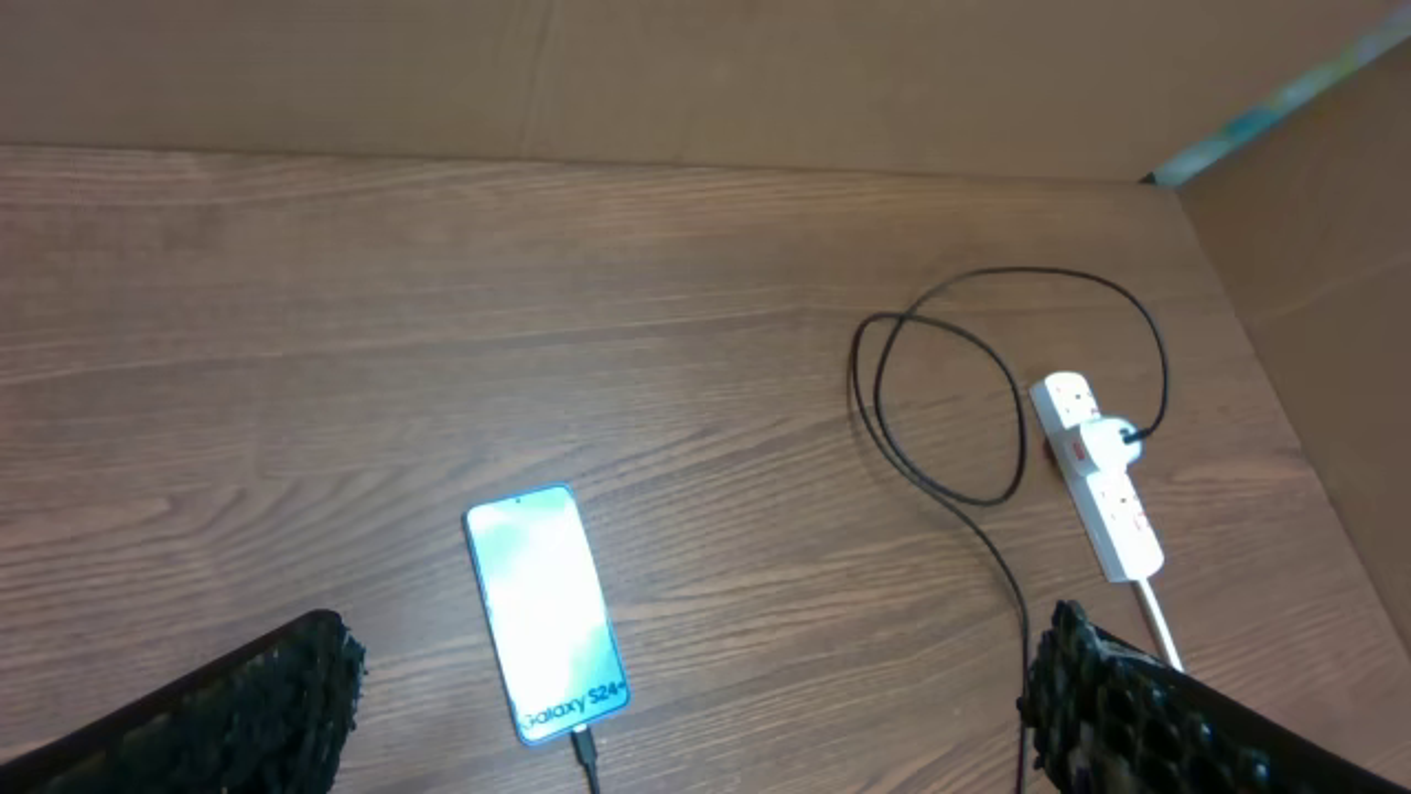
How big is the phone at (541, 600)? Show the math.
True span ≈ 15.5 cm
Edge pixels: (512, 498), (577, 725)
Span in pixels = √((577 − 512)² + (725 − 498)²) = 236 px
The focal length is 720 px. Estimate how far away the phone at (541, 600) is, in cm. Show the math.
Depth = focal length × true span ÷ span in pixels = 720 × 15.5 ÷ 236 = 47.3 cm
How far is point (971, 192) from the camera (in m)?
0.818
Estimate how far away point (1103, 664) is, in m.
0.084
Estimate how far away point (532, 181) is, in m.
0.609
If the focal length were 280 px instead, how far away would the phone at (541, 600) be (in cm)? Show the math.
Depth = focal length × true span ÷ span in pixels = 280 × 15.5 ÷ 236 = 18.4 cm
